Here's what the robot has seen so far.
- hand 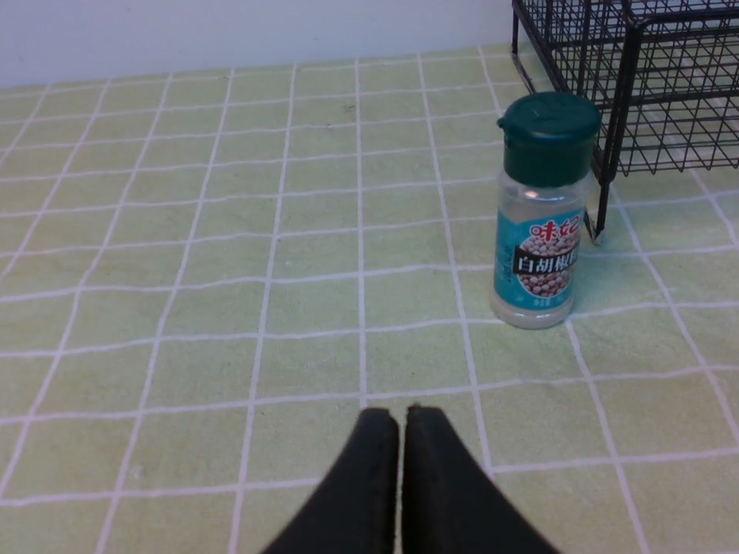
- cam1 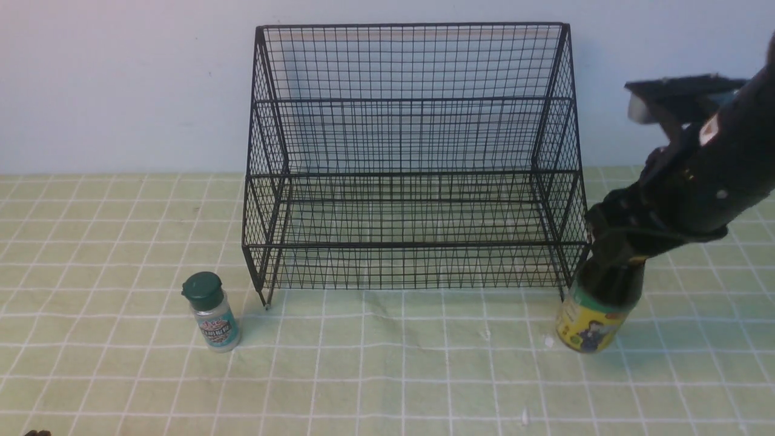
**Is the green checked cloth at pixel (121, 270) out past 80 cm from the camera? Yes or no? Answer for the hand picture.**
No.

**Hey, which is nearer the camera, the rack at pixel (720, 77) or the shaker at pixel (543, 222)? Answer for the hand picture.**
The shaker.

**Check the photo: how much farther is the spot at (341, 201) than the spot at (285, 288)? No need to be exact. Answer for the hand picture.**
6 cm.

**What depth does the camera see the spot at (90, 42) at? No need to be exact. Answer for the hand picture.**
54 cm.

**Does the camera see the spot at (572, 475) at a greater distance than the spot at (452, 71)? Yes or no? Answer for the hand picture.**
No.

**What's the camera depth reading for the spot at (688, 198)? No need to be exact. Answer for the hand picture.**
38 cm.

